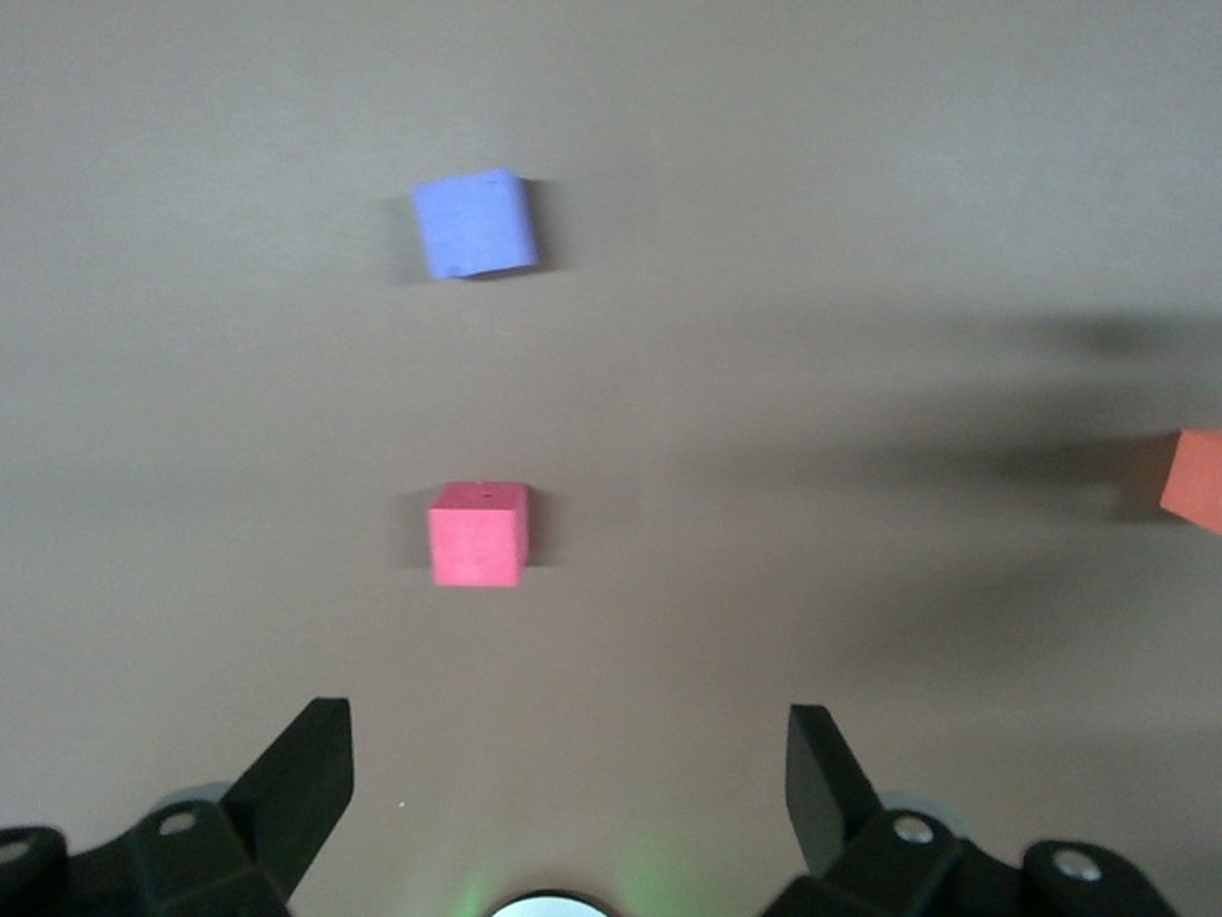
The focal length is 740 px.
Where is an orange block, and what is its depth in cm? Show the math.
Pixel: (1194, 478)
Endpoints: (1191, 430), (1191, 522)
Apparent size = 522 - 430 = 92 px
Physical size ≈ 6.9 cm
Distance from the camera = focal length * physical size / apparent size = 740 * 6.9 / 92 = 55.5 cm
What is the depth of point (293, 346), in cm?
54.5
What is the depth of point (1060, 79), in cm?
48.9
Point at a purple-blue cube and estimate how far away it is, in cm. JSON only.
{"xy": [474, 222], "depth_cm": 46.4}
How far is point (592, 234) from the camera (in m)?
0.52
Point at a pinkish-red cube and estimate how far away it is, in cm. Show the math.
Pixel: (478, 532)
Endpoints: (484, 482), (484, 587)
Apparent size = 587 - 482 = 105 px
Physical size ≈ 7.9 cm
Distance from the camera = focal length * physical size / apparent size = 740 * 7.9 / 105 = 55.7 cm
